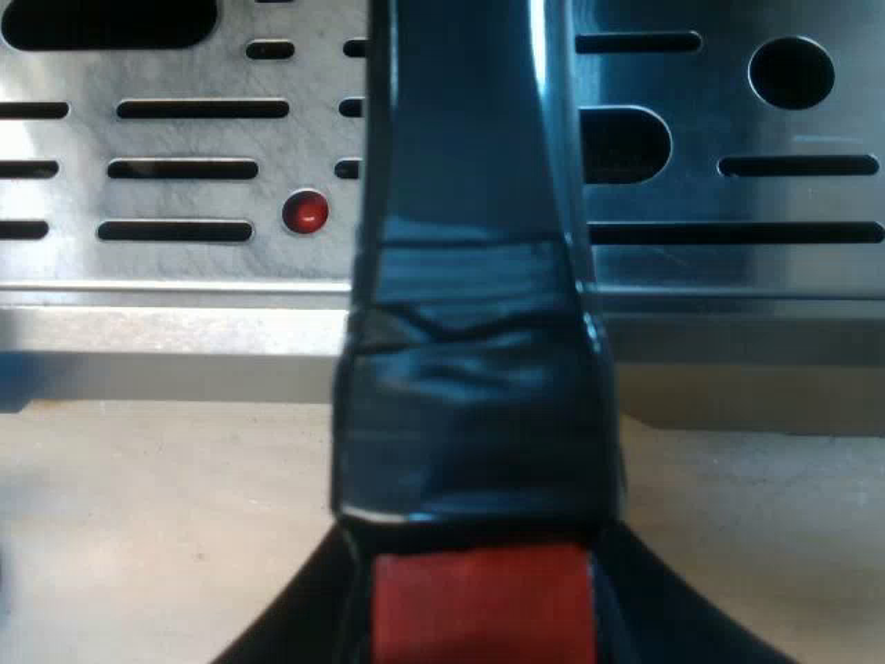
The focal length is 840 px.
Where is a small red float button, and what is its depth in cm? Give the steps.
Location: (306, 212)
Edges: (282, 211), (328, 211)
Span in the image = 328 - 282 = 46 px
True span: about 1.1 cm
Depth = focal length * true span / span in the image = 840 * 1.1 / 46 = 20.1 cm
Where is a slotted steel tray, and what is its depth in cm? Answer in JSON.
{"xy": [180, 139], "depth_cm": 20.4}
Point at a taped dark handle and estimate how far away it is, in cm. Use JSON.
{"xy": [470, 277], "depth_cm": 9.2}
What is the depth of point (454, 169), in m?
0.10
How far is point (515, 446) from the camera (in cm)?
8.4
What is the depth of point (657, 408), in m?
0.21
